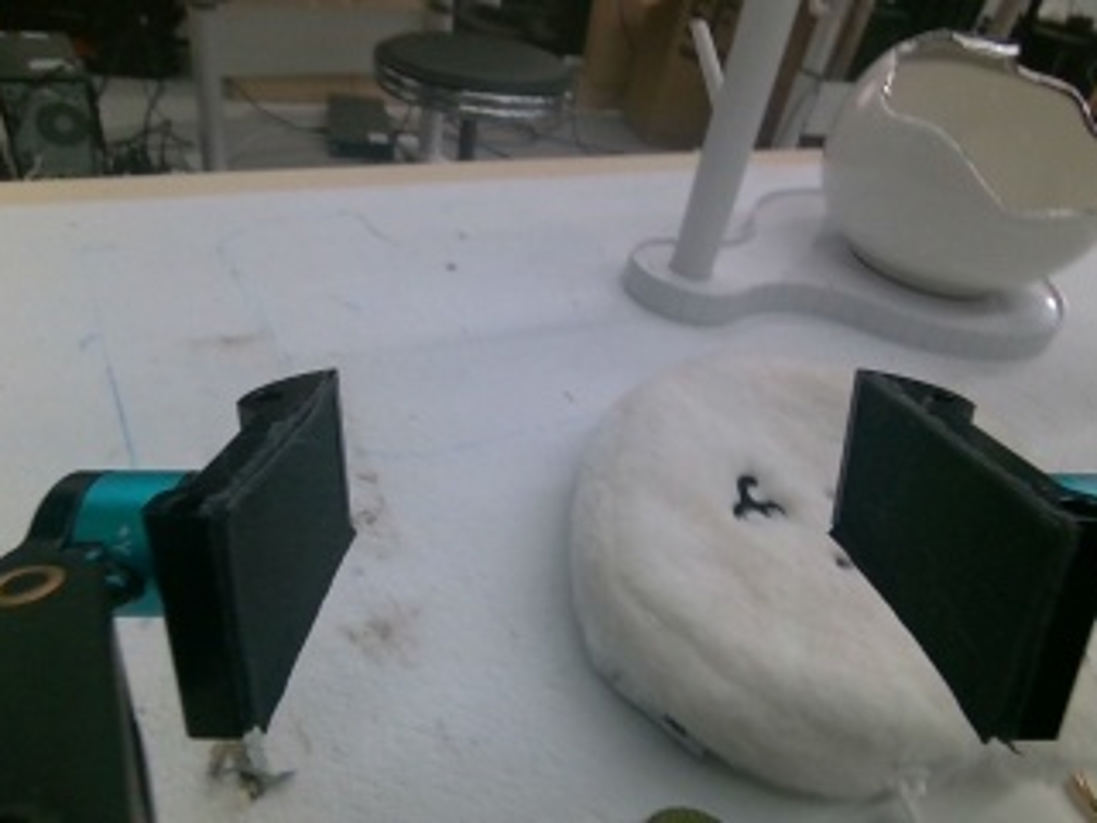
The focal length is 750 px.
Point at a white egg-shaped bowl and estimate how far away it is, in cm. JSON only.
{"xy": [978, 180], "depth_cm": 31.2}
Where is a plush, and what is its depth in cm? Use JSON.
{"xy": [749, 639], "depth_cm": 16.3}
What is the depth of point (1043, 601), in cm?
7.1
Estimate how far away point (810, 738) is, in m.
0.156
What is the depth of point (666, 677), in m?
0.164
